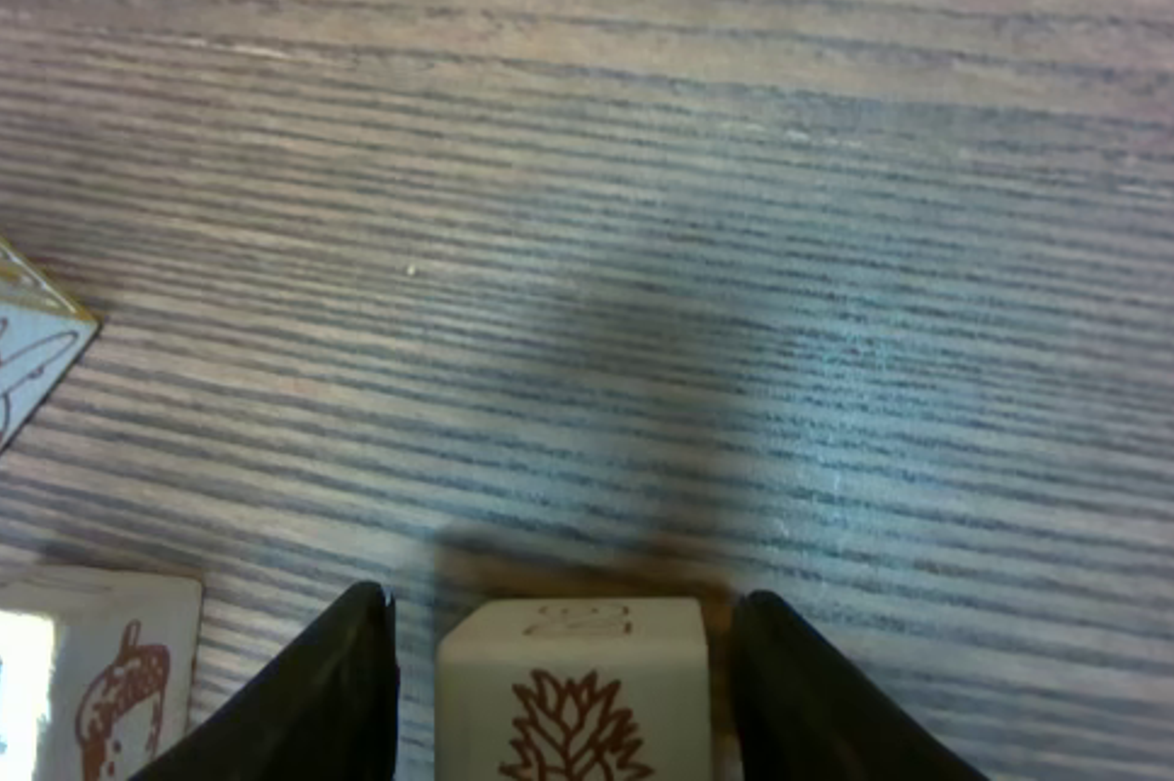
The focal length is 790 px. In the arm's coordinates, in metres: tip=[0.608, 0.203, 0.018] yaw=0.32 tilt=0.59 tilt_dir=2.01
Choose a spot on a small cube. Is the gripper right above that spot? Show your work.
Small cube: pixel (571, 673)
Going straight down, the gripper lands at: (580, 630)
Offset right in the image ~ -0.001 m
Offset up in the image ~ -0.002 m
Image right, in the arm's axes = (cos(yaw), sin(yaw)) = (cos(0.32), sin(0.32)) = (0.949, 0.315)
Image up, in the arm's axes = (-sin(yaw), cos(yaw)) = (-0.315, 0.949)
Move = offset right * image right + offset up * image up = -0.001 * (0.949, 0.315) + (-0.002) * (-0.315, 0.949) = (0.000, -0.002) m
Target = tip + move = (0.608, 0.203) + (0.000, -0.002) = (0.608, 0.201) m
Distance to move = sqrt(0.000**2 + (-0.002)**2) = 0.002 m
Lined up (within 0.02 m)? 0.002 < 0.02, so yes
